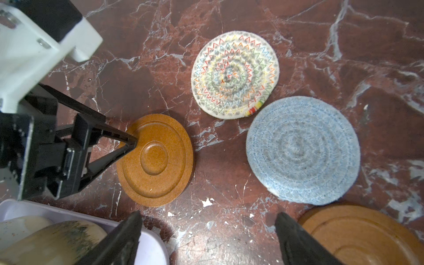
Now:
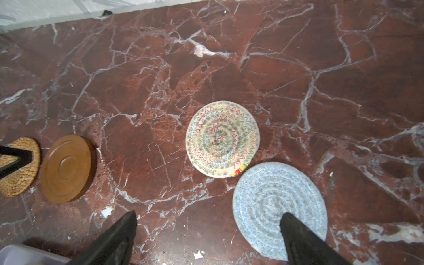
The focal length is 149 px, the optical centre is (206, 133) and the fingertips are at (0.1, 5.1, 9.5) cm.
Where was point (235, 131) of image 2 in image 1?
[249, 65]
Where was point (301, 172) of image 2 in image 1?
[329, 105]
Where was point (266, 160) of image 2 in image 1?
[286, 96]
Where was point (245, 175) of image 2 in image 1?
[261, 113]
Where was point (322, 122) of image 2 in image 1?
[357, 48]
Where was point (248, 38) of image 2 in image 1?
out of view
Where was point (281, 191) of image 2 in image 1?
[304, 128]
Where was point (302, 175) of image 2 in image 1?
[330, 108]
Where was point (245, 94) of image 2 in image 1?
[261, 23]
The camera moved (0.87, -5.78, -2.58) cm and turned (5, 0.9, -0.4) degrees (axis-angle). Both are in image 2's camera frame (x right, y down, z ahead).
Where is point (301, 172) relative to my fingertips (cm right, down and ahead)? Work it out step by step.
In image 1: (329, 105)
Lens distortion: small, but non-square pixels can throw off triangulation
Depth ~ 18.5 cm
Right of the camera ~ 11.8 cm
Down from the camera ~ 4.5 cm
From the fingertips = (right, down, depth) - fingertips = (11.8, 4.5, 18.5) - (0.1, 5.1, 9.5) = (11.7, -0.6, 9.0) cm
Between the fingers? no
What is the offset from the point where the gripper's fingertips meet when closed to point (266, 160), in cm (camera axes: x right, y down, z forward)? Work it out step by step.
In image 1: (286, 96)
Lens distortion: small, but non-square pixels can throw off triangulation
Depth ~ 20.4 cm
Right of the camera ~ 8.2 cm
Down from the camera ~ 3.4 cm
From the fingertips = (right, down, depth) - fingertips = (8.2, 3.4, 20.4) - (0.1, 5.1, 9.5) = (8.1, -1.7, 10.9) cm
Between the fingers? no
